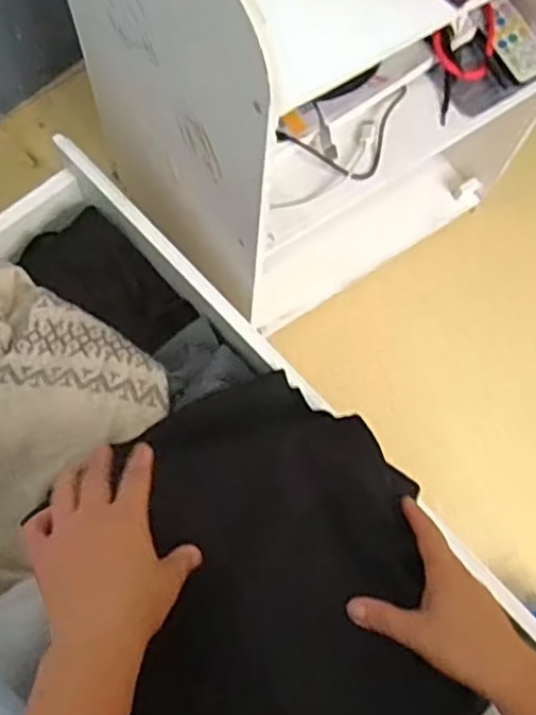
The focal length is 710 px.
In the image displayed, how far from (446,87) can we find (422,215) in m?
0.23

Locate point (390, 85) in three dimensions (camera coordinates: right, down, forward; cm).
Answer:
(10.5, -23.6, 63.1)

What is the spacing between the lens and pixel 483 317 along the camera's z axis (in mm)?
871

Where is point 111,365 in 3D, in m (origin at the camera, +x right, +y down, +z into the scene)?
(-0.137, 0.007, 0.618)

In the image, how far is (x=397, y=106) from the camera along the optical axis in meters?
0.63

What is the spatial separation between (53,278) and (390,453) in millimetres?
409

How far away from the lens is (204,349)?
25.51 inches

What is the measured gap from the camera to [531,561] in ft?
2.50

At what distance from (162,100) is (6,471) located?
32.8 centimetres

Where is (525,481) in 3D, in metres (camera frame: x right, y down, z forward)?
(0.285, 0.138, 0.799)

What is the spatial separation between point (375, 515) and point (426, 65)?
39.0cm

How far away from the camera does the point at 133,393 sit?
0.61 metres

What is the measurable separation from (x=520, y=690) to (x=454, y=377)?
46.6 centimetres

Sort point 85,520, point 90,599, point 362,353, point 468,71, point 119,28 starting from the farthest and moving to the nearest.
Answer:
point 362,353 → point 468,71 → point 119,28 → point 85,520 → point 90,599

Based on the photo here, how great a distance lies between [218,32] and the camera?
411 mm

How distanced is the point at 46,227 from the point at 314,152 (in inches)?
11.69

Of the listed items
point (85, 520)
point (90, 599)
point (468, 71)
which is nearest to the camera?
point (90, 599)

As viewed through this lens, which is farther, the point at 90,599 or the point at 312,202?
the point at 312,202

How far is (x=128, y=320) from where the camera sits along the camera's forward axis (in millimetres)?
704

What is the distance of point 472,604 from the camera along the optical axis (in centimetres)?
46.5

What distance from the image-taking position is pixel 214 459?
59.9cm

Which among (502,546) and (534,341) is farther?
(534,341)

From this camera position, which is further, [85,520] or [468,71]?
[468,71]
